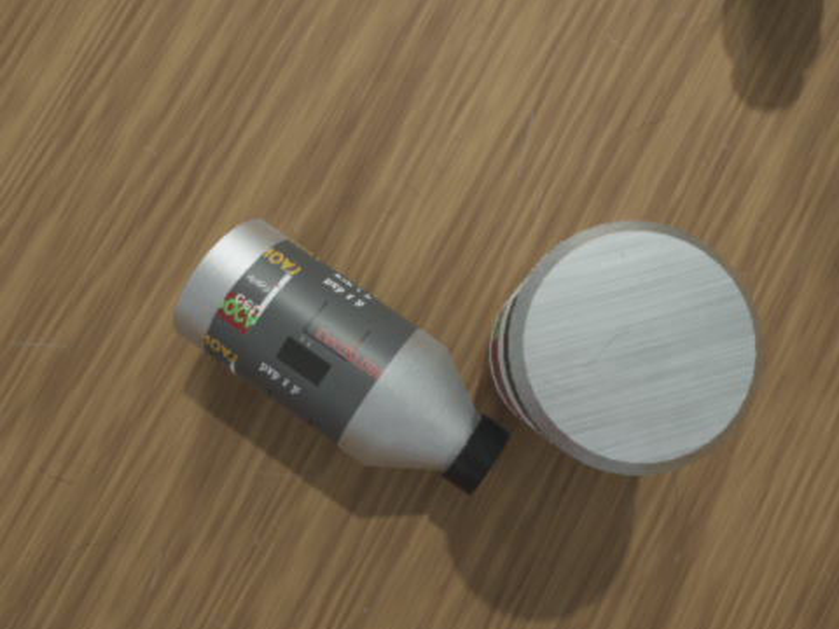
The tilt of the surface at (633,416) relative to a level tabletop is 0°.
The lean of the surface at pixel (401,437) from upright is 53°.
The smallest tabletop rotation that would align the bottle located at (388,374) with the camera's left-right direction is 35°.
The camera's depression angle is 85°.
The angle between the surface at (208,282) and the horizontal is 4°.
